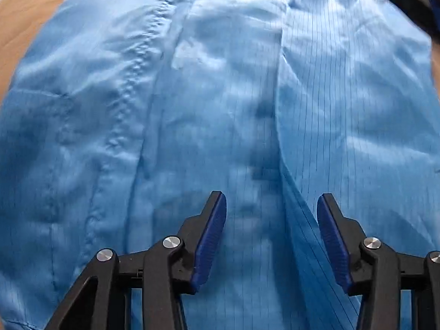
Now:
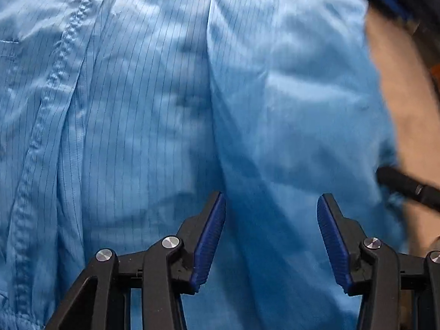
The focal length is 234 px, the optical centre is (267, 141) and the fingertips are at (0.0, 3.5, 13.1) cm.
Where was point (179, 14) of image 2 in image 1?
[249, 68]
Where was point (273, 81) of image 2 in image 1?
[351, 144]
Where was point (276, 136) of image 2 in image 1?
[356, 209]
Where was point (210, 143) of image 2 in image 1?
[283, 218]
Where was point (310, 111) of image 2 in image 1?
[389, 177]
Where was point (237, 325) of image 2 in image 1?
out of view
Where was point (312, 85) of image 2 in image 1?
[390, 147]
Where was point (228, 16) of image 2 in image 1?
[300, 70]
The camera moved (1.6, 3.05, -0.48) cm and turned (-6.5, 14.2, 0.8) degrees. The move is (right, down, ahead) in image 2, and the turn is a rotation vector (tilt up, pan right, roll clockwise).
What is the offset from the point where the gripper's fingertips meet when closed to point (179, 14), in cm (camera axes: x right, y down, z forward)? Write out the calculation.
In image 1: (249, 68)
Lens distortion: too large to triangulate
Depth ~ 16.2 cm
Right of the camera ~ -7.2 cm
Down from the camera ~ -10.4 cm
From the fingertips = (right, down, depth) - fingertips = (-7.2, -10.4, 16.2) - (0.0, 3.5, 13.1) = (-7.2, -13.9, 3.1) cm
Between the fingers? no
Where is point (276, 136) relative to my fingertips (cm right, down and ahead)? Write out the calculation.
In image 1: (356, 209)
Lens distortion: too large to triangulate
Depth ~ 15.5 cm
Right of the camera = (x - centre x) * depth / focal length = (276 - 267) * 15.5 / 234 = 0.6 cm
Down from the camera = (y - centre y) * depth / focal length = (136 - 141) * 15.5 / 234 = -0.3 cm
From the fingertips = (right, down, depth) - fingertips = (0.6, -0.3, 15.5) - (0.0, 3.5, 13.1) = (0.6, -3.8, 2.4) cm
Between the fingers? no
